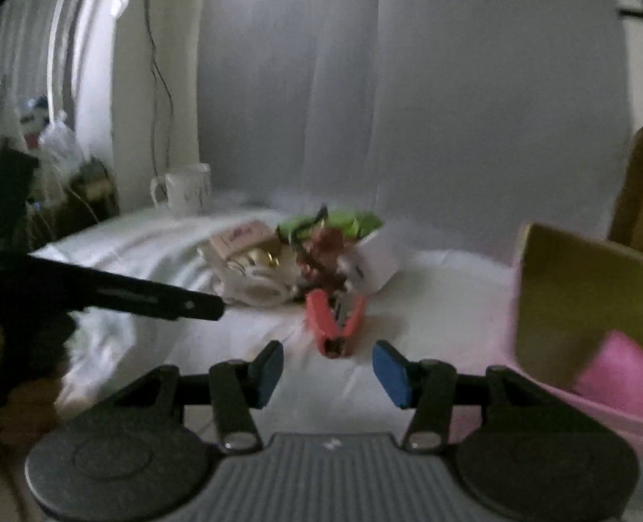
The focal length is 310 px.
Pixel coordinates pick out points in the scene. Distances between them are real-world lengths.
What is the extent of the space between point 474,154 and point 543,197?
0.353 ft

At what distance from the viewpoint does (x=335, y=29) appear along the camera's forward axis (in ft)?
1.26

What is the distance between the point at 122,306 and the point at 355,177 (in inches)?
15.20

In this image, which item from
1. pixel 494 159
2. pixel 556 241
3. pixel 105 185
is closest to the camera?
pixel 556 241

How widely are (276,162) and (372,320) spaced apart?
373mm

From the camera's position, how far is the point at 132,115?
59.6 cm

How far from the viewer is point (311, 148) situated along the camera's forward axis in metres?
0.49

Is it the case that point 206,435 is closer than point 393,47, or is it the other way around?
point 206,435

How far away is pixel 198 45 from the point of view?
1.725ft

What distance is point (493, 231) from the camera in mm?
375

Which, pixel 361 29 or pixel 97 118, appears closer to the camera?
pixel 361 29

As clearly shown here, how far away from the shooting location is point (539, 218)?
13.12 inches

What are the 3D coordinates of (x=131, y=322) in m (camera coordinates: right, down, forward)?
(-0.173, 0.054, 0.244)

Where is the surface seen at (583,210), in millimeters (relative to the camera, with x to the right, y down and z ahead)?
(332, -71, 293)

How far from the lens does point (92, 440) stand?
0.145 feet

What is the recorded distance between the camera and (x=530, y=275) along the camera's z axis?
1.087 ft

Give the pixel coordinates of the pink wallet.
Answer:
(618, 373)

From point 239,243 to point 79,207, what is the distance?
0.56 m
